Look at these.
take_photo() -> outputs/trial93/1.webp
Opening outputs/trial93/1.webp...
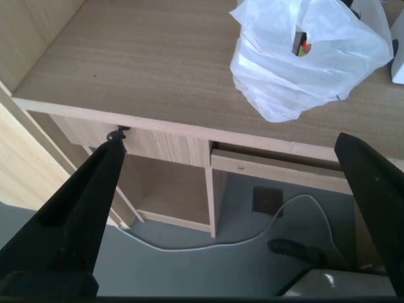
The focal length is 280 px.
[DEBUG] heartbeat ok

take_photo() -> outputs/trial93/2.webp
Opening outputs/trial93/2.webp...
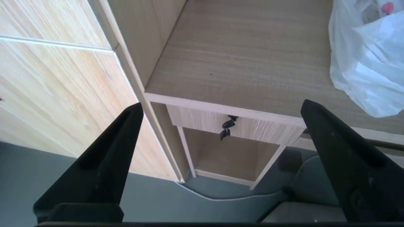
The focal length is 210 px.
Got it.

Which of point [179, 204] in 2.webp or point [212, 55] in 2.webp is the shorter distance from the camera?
point [212, 55] in 2.webp
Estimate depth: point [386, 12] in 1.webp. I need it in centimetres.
52.8
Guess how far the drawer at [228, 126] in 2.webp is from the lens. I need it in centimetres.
41.2
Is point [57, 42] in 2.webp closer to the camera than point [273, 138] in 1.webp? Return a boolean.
True
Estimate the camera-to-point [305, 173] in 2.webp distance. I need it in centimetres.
99.0
